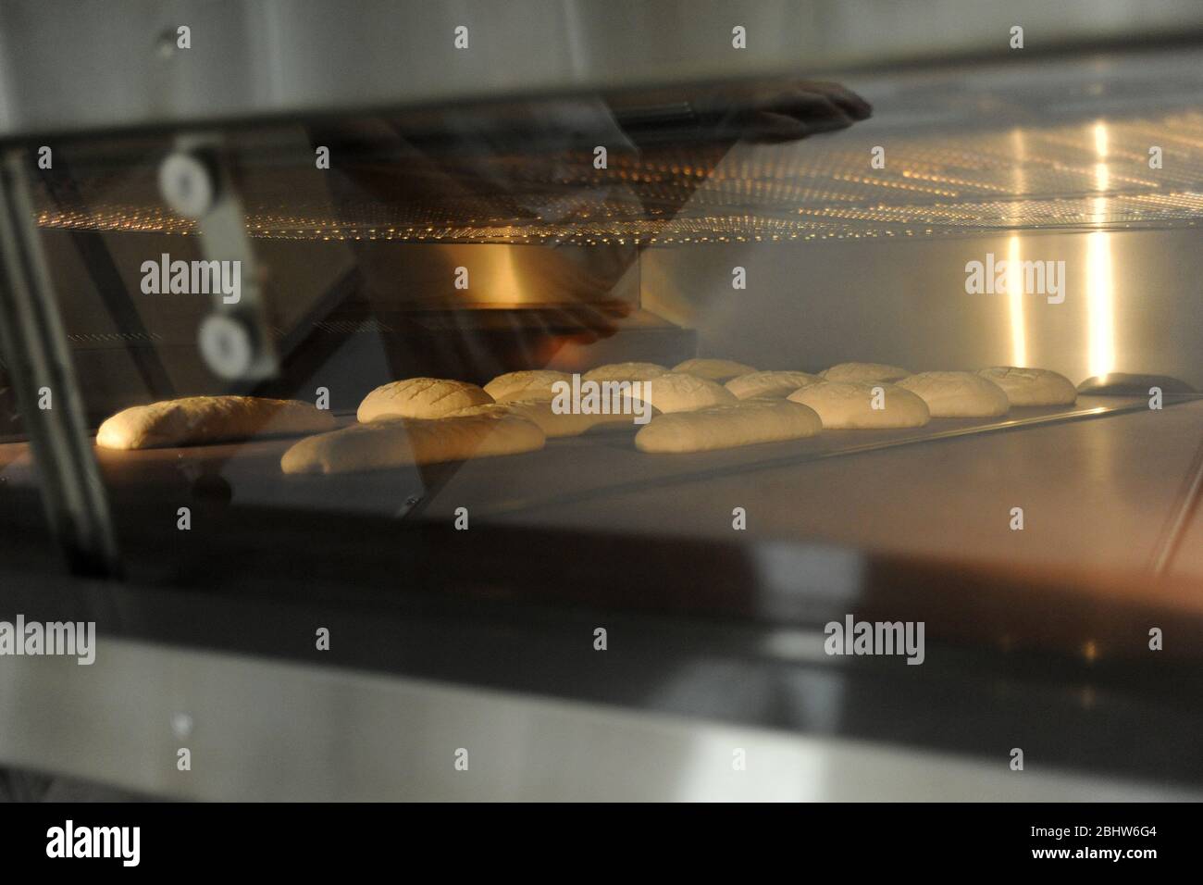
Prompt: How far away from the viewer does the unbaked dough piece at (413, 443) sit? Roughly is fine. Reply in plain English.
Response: 4 ft.

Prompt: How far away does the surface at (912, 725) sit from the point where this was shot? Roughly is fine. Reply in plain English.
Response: The camera is 3 ft from the surface at (912, 725).

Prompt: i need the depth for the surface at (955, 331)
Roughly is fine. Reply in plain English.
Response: I'd estimate 7 ft.

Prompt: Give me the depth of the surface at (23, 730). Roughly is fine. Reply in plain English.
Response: Its depth is about 4 ft.

